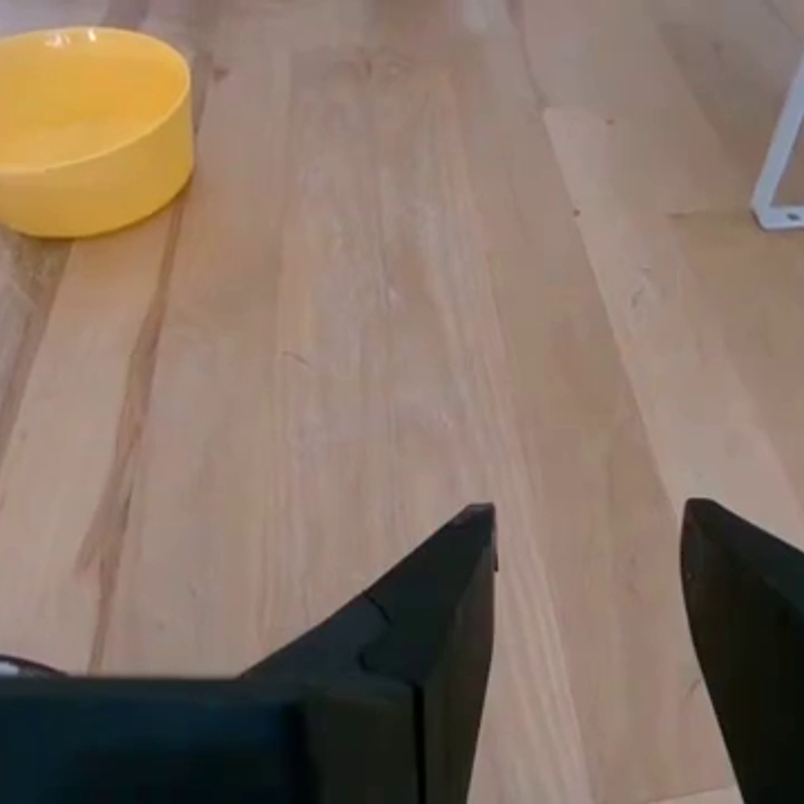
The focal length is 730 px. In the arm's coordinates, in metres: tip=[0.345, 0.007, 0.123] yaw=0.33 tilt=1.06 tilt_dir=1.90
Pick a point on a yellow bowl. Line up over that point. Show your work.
Yellow bowl: at (50, 115)
Going straight down, the gripper lands at: (550, 754)
Gap right in the image ≈ -0.248 m
Gap up in the image ≈ 0.294 m
Image right, in the arm's axes = (cos(yaw), sin(yaw)) = (cos(0.33), sin(0.33)) = (0.946, 0.324)
Image up, in the arm's axes = (-sin(yaw), cos(yaw)) = (-0.324, 0.946)
Move = gap right · image right + gap up · image up = -0.248 · (0.946, 0.324) + 0.294 · (-0.324, 0.946) = (-0.330, 0.198) m
New position = tip + move = (0.345, 0.007) + (-0.330, 0.198) = (0.015, 0.205) m
Length of the move = √((-0.330)² + 0.198²) = 0.385 m
Lined up before the move (within 0.02 m)? 0.385 ≥ 0.02, so no
